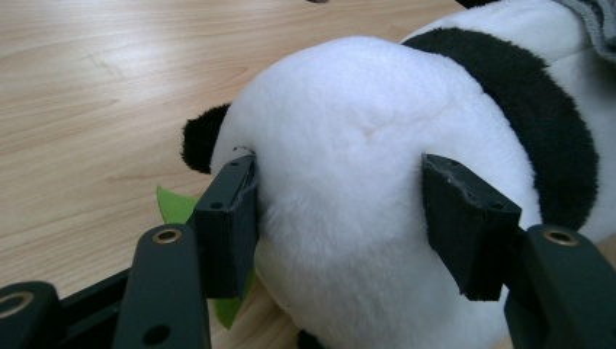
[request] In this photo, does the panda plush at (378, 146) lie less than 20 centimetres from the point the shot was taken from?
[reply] yes
